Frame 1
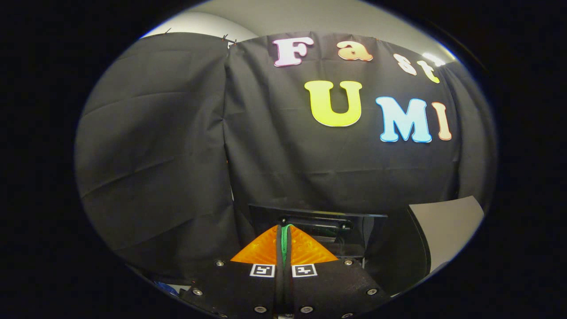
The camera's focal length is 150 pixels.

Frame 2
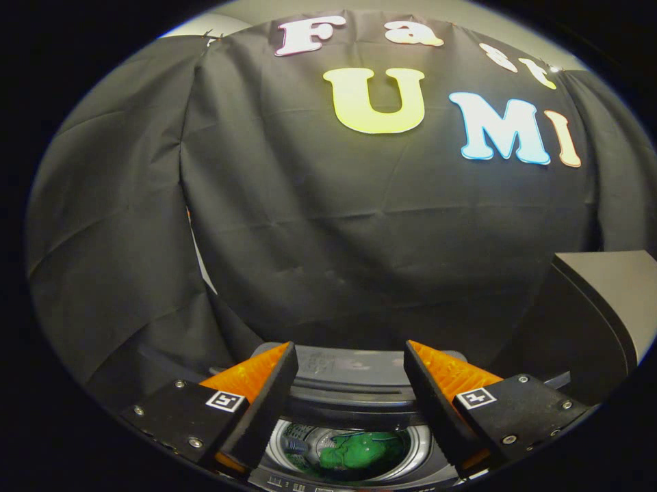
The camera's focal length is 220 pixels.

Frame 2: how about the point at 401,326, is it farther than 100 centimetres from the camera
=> no
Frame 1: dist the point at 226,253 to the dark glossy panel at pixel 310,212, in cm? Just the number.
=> 74.8
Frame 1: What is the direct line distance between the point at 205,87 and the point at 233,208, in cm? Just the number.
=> 79.5
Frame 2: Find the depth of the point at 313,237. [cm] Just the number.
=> 66.9
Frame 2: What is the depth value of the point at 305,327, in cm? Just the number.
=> 75.0
